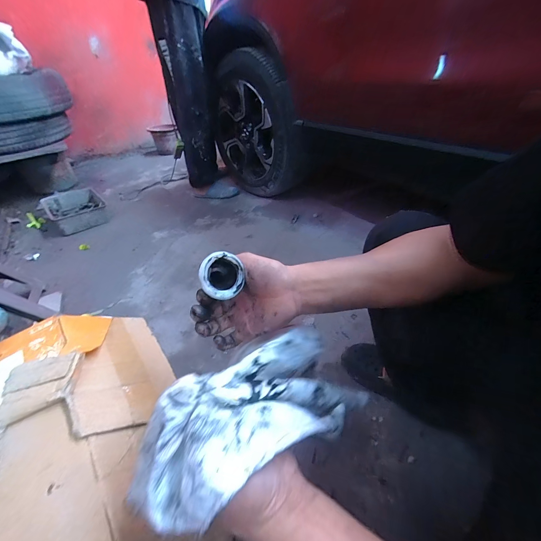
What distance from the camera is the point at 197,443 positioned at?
0.649 ft

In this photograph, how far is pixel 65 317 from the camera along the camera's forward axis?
44.1 centimetres

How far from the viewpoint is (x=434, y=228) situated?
35.3 cm

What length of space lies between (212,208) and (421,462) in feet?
4.36

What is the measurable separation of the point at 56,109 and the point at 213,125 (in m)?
0.84

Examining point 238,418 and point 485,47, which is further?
point 485,47

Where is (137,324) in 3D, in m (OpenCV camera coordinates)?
(-0.256, 0.102, 0.516)

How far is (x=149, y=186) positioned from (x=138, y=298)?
1053 millimetres

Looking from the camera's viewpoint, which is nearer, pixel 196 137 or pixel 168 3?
pixel 168 3

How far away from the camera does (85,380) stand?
36.9 cm

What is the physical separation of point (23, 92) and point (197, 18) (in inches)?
38.32

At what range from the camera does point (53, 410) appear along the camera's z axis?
1.085 ft

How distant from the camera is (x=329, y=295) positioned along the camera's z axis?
316 mm

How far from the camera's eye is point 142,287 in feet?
3.33

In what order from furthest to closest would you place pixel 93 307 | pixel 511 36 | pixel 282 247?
pixel 282 247 → pixel 93 307 → pixel 511 36

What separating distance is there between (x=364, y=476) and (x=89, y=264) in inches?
48.65

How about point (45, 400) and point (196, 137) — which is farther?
point (196, 137)

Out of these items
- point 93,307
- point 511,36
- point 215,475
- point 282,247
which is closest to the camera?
point 215,475

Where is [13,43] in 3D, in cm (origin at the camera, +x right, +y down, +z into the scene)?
(-120.7, -107.1, 122.2)

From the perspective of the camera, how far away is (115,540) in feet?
0.80

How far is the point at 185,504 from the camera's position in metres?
0.19

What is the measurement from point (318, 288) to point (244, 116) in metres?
1.26

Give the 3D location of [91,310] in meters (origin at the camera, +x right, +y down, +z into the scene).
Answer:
(-0.641, 0.140, 0.952)
